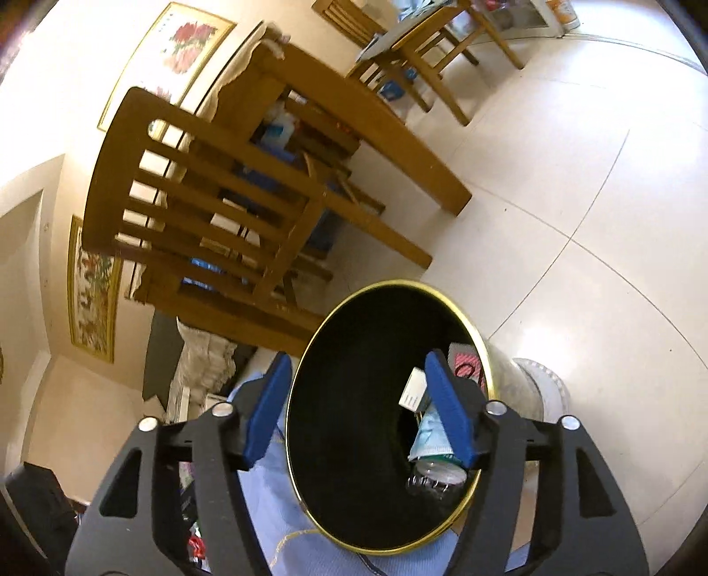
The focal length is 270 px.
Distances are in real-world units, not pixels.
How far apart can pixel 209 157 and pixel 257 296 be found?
389 millimetres

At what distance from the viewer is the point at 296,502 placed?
0.667ft

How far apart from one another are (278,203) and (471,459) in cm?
62.5

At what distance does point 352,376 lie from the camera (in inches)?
12.86

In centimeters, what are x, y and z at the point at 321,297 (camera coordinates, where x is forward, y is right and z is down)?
(127.7, -16.4, 6.0)

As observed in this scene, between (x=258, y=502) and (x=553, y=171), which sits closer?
(x=258, y=502)

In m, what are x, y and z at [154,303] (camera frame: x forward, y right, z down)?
(0.657, -0.613, 0.054)

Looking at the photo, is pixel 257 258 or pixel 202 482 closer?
pixel 202 482

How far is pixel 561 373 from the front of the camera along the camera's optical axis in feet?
1.377

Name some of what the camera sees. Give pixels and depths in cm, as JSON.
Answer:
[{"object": "crumpled pale-blue wrapper", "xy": [427, 437], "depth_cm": 27.0}]

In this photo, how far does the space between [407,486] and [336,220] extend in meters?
1.357

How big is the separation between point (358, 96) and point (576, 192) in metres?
0.589

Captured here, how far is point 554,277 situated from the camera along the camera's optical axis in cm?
49.9

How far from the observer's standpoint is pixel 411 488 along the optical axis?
253mm

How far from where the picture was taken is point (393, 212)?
108.7 centimetres

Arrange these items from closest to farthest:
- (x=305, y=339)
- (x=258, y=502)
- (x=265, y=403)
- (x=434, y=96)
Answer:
(x=265, y=403) < (x=258, y=502) < (x=305, y=339) < (x=434, y=96)

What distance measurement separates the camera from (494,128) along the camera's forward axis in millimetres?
778

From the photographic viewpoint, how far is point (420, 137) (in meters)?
1.135
